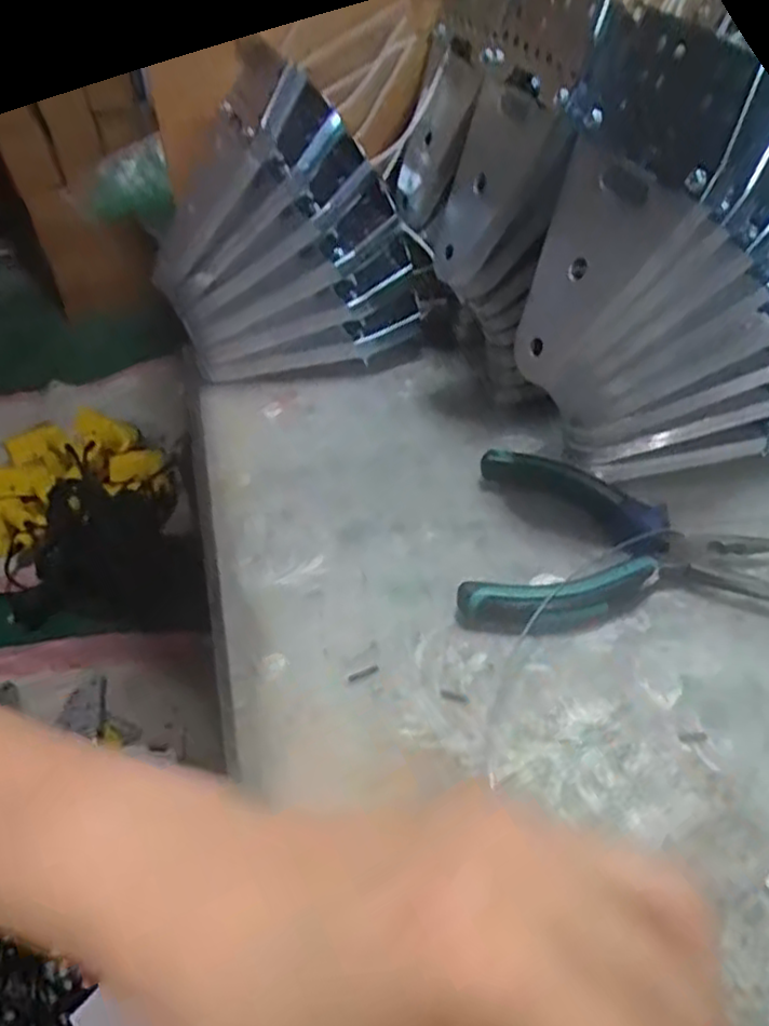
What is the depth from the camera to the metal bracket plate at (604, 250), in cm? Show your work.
Opposite edges: (646, 174), (524, 377)
True span across the view ≈ 9.8 cm
Span in pixels = sqrt((646 - 524)^2 + (377 - 174)^2) = 237 px
Focal length ≈ 760 px
Distance from the camera = focal length * true span / span in pixels = 760 * 9.8 / 237 = 31.4 cm
